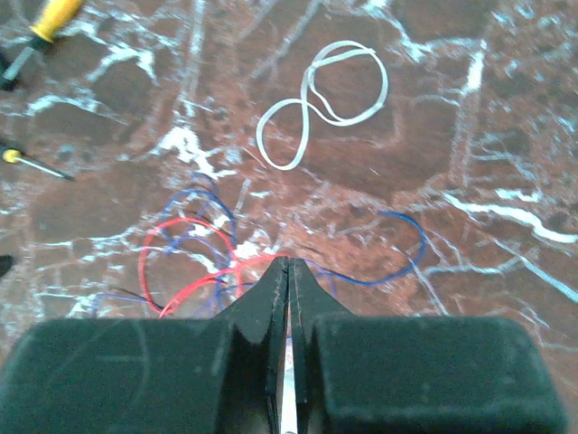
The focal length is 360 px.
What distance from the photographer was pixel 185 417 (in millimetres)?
29

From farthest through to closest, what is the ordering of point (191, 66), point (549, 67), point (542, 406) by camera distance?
point (191, 66)
point (549, 67)
point (542, 406)

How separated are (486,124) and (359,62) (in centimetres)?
12.9

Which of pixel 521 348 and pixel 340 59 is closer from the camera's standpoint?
pixel 521 348

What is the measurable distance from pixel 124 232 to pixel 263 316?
0.330 m

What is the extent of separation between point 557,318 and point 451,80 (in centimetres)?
22.7

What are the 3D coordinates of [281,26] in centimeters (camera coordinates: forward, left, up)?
(35.1, 1.0, 19.2)

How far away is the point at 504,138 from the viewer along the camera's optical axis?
1.024 feet

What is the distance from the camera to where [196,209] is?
1.167 feet

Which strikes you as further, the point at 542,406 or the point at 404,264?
the point at 404,264

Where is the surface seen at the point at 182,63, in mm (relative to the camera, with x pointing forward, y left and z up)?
(366, 113, 162)

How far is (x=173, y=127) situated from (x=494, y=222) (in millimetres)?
320

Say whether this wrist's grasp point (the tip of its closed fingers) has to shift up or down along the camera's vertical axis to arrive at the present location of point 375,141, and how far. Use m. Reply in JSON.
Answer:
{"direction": "up", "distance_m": 0.091}

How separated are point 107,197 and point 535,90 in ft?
1.395

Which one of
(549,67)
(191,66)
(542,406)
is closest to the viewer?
(542,406)

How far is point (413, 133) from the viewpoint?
0.325 meters

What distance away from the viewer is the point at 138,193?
36.7cm

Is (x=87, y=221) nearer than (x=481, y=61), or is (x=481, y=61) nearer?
(x=481, y=61)

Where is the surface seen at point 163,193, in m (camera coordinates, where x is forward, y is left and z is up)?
(0.362, 0.131, 0.027)

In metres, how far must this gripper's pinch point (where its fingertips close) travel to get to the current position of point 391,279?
0.201

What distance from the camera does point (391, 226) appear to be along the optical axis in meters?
0.324

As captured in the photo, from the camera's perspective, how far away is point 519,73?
0.313 metres

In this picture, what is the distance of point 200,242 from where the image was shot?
353 mm

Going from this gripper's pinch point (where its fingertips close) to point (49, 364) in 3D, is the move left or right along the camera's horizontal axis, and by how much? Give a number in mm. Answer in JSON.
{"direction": "left", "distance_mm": 16}

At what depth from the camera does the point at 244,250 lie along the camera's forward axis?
345 millimetres

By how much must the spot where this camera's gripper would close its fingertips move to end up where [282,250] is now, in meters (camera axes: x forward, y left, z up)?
(0.190, 0.003, -0.012)

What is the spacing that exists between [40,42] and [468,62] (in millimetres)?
443
